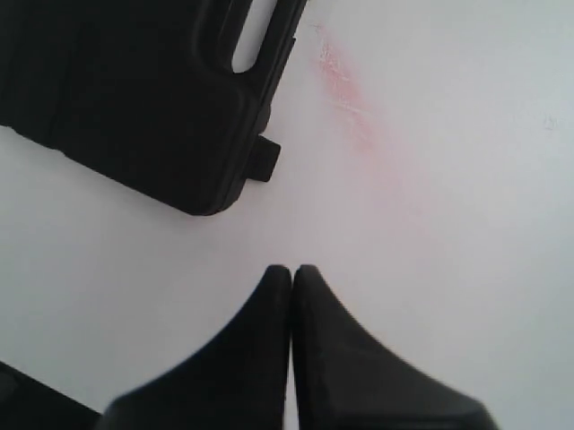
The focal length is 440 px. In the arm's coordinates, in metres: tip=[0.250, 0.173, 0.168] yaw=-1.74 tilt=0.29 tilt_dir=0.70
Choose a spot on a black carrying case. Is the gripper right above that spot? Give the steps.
Black carrying case: pixel (126, 85)
Going straight down, the gripper lands at: (344, 202)
Offset right in the image: about -0.128 m
Offset up in the image: about 0.071 m
Image right, in the arm's axes = (cos(yaw), sin(yaw)) = (cos(-1.74), sin(-1.74)) = (-0.168, -0.986)
Image up, in the arm's axes = (-sin(yaw), cos(yaw)) = (0.986, -0.168)
Move = offset right * image right + offset up * image up = -0.128 * (-0.168, -0.986) + 0.071 * (0.986, -0.168) = (0.092, 0.114) m
Target = tip + move = (0.250, 0.173) + (0.092, 0.114) = (0.342, 0.287) m
Distance to move = sqrt(0.092^2 + 0.114^2) = 0.146 m
Lined up (within 0.02 m)? 0.146 >= 0.02, so no
